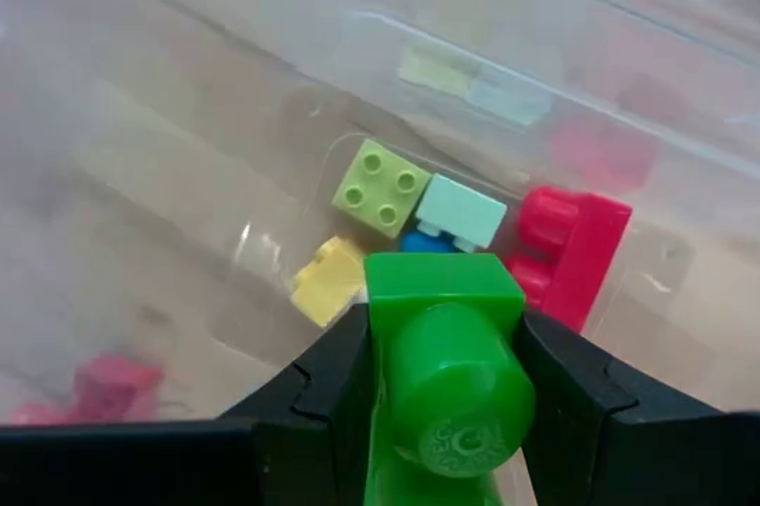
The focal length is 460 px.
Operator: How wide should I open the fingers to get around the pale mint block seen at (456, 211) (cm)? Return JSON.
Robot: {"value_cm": 1.9}
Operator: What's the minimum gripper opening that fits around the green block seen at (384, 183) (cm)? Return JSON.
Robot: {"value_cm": 3.3}
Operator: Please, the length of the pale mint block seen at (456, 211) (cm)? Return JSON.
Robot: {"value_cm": 3.2}
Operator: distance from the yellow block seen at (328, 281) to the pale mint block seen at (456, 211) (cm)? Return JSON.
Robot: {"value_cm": 6.1}
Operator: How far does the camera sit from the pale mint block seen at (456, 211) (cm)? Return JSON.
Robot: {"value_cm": 18.6}
